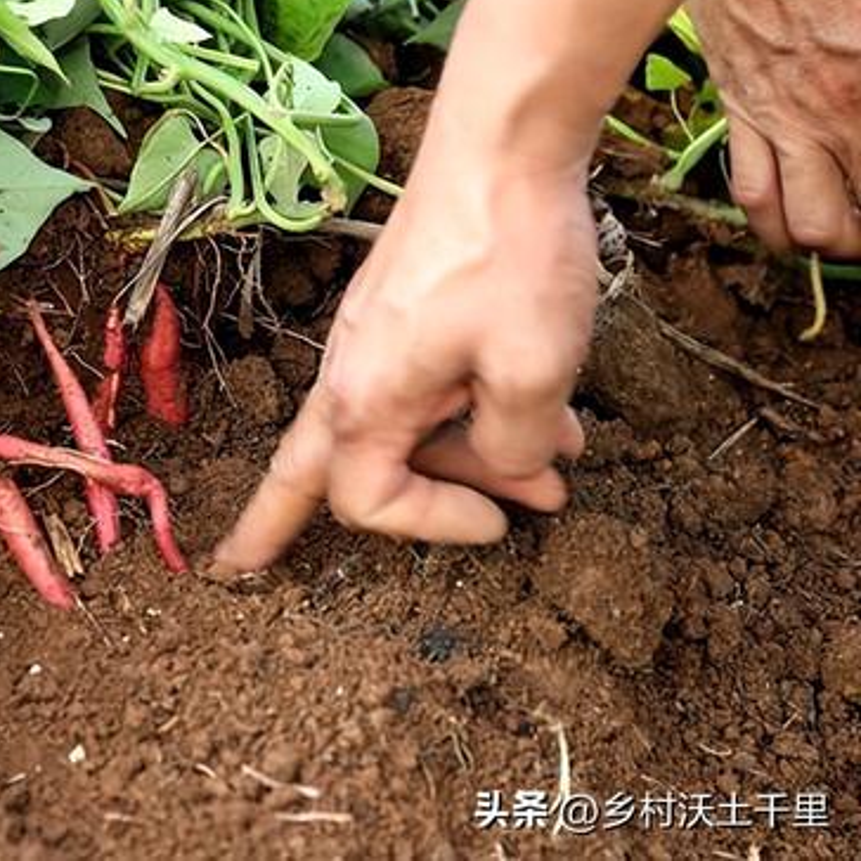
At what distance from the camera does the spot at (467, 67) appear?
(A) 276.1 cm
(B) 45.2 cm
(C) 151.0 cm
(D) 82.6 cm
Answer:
D
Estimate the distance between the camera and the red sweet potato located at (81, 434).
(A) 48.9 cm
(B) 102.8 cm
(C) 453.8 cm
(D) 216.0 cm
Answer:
B
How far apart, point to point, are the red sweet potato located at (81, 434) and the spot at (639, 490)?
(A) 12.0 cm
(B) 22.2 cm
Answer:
B
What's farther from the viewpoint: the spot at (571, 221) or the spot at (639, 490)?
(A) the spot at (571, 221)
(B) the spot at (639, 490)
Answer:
B
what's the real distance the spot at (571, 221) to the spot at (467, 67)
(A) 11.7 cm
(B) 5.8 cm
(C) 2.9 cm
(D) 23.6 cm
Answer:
B
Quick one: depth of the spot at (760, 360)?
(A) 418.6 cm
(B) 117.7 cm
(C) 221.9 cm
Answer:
B
